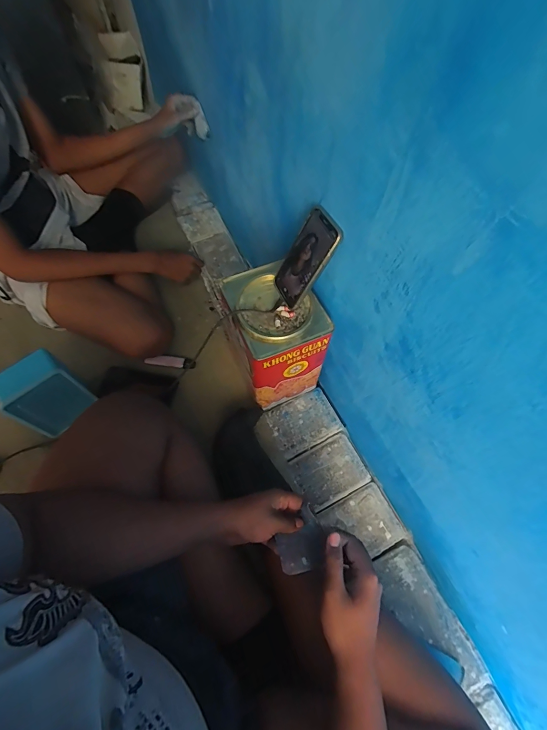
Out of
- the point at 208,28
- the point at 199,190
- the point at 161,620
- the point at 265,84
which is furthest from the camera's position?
the point at 199,190

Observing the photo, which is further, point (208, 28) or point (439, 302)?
point (208, 28)

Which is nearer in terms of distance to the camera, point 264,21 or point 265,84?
point 264,21

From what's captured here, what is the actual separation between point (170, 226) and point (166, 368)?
1.513ft

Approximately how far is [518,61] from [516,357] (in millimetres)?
205

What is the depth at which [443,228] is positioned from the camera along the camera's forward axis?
1.002 feet

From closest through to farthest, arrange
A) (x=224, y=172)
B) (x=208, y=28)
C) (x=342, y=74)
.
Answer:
(x=342, y=74) → (x=208, y=28) → (x=224, y=172)

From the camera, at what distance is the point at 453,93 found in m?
0.251

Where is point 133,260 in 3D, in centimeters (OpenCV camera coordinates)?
(-31.0, -23.3, 78.5)

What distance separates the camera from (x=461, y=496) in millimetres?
444

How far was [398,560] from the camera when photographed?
24.57 inches

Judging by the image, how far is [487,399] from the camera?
0.339 m

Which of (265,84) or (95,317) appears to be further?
(95,317)

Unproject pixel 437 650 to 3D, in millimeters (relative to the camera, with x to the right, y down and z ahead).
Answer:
(258, 447, 565)

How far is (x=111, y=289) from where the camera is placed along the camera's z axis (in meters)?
0.759

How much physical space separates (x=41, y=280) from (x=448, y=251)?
0.776 m

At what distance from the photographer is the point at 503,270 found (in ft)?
0.882

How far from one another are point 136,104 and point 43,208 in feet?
2.695

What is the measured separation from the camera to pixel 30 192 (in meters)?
0.782

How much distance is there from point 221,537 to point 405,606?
0.350 m

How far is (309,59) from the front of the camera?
38.7cm

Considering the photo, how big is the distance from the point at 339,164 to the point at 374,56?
0.125m

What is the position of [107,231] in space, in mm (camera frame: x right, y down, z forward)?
(-440, -358, 939)
